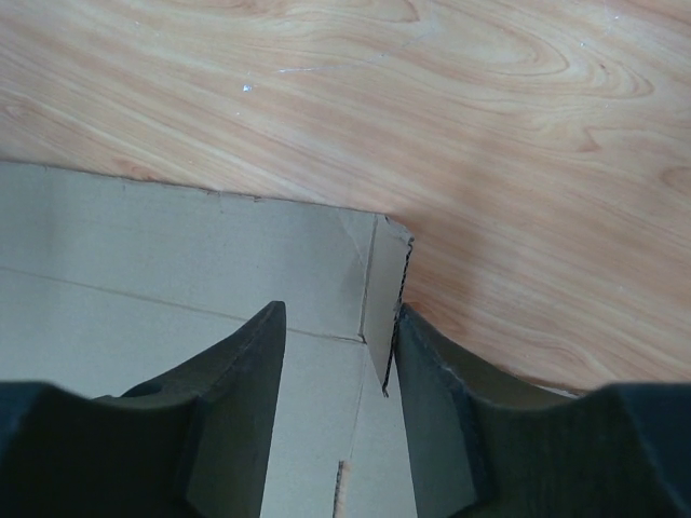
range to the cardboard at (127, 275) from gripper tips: 13 centimeters
